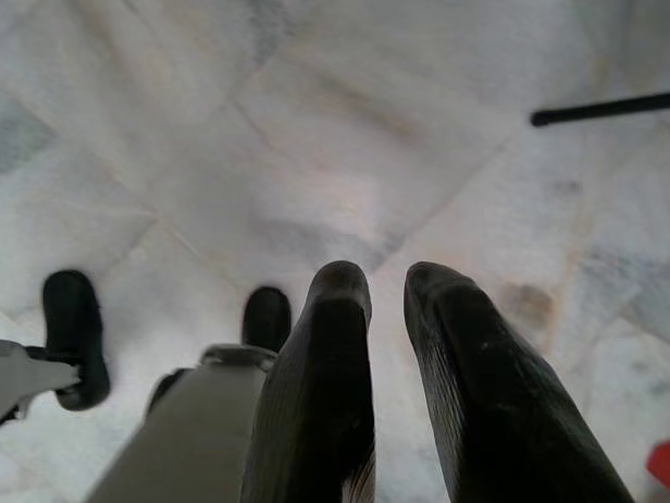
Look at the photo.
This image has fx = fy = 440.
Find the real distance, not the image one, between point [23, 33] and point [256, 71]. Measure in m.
0.330 metres
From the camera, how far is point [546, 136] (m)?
0.677 metres
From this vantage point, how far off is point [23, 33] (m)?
0.628 metres
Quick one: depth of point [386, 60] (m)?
0.651 metres
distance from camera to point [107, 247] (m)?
0.645 metres
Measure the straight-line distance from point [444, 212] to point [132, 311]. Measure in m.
0.489 metres
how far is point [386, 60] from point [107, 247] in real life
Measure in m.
0.495 metres
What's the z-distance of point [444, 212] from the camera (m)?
0.672 metres
